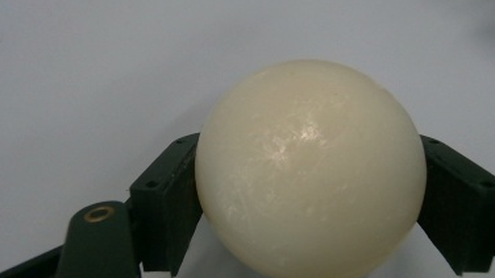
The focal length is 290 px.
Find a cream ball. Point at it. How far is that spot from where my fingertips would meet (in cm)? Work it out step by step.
Where the fingertips would meet: at (297, 153), depth ≈ 11.4 cm
Cream ball: at (310, 162), depth ≈ 6.8 cm
Ahead = object depth − fingertip depth = 6.8 − 11.4 = -4.6 cm
Right of the fingertips ≈ -0.1 cm
Down from the fingertips ≈ -0.1 cm
Distance = √(ahead² + right² + down²) = √((-4.6)² + (-0.1)² + (-0.1)²) = 4.6 cm
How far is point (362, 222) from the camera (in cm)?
6.6
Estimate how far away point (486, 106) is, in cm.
13.9
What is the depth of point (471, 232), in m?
0.07
